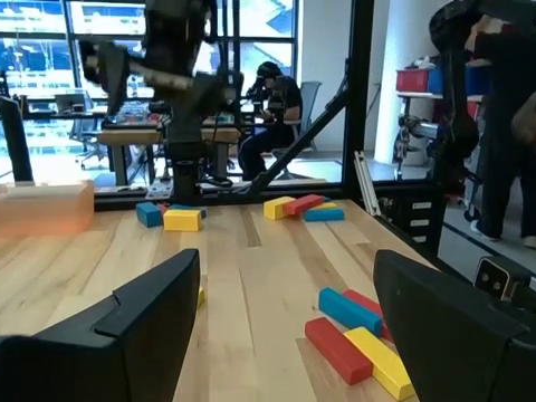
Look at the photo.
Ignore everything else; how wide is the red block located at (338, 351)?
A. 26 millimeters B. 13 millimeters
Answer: A
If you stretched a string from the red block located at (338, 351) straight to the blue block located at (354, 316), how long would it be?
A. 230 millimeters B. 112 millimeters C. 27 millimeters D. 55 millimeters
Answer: D
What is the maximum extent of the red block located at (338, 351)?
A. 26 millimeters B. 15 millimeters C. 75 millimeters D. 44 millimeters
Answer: C
